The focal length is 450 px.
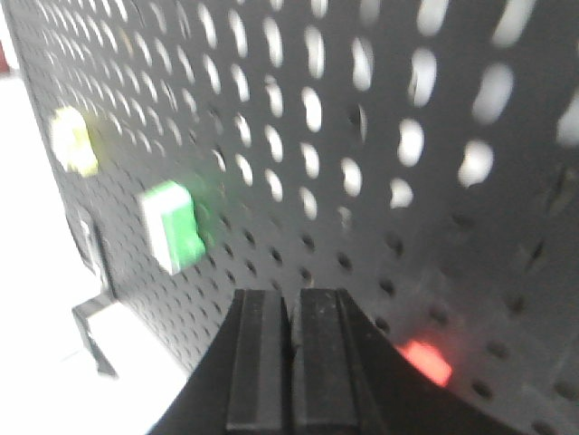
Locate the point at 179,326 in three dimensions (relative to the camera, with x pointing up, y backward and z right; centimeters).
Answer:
(-8.4, -30.5, -7.5)

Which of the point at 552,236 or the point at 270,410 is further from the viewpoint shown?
the point at 552,236

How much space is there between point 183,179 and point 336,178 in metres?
0.105

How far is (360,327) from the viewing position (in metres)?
0.091

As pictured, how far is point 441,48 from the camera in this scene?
11.3 cm

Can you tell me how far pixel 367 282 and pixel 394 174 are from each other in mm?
43

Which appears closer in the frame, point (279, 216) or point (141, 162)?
point (279, 216)

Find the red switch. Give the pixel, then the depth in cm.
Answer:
[428, 360], 14.6 cm

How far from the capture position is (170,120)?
0.218 meters

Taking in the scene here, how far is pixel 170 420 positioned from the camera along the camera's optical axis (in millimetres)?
65

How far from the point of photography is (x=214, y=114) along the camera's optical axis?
0.621 ft

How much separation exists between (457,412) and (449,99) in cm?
7.8

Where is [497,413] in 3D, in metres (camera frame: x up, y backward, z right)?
(-0.064, -0.138, 0.063)

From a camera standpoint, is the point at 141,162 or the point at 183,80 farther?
the point at 141,162

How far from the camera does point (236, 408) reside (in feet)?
0.230

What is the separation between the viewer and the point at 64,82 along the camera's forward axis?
0.307 m

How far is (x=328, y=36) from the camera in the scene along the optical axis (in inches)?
5.24

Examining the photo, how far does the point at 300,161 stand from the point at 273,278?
6.2 cm
